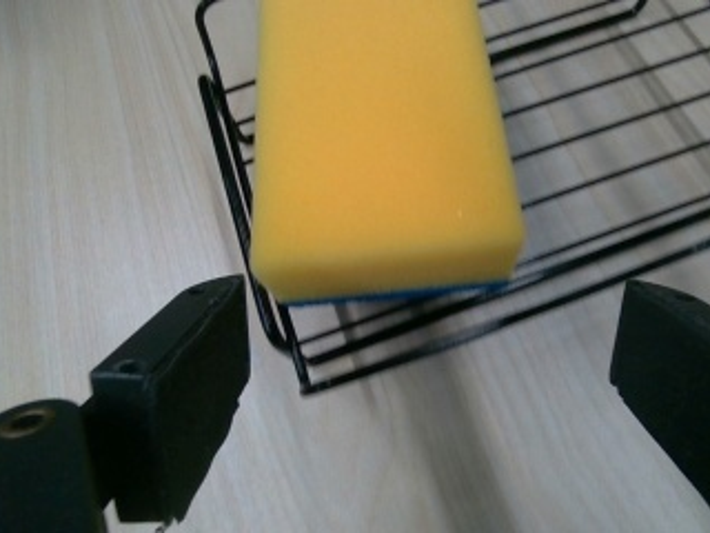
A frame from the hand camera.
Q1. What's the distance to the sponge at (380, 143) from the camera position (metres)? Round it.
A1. 0.13 m

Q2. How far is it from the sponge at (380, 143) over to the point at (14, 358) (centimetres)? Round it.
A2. 17 cm

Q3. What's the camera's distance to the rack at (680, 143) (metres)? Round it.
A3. 0.19 m

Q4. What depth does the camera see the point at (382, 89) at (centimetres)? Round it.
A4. 13 cm

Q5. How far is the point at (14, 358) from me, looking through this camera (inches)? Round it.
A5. 8 in

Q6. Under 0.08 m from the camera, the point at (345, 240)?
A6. no

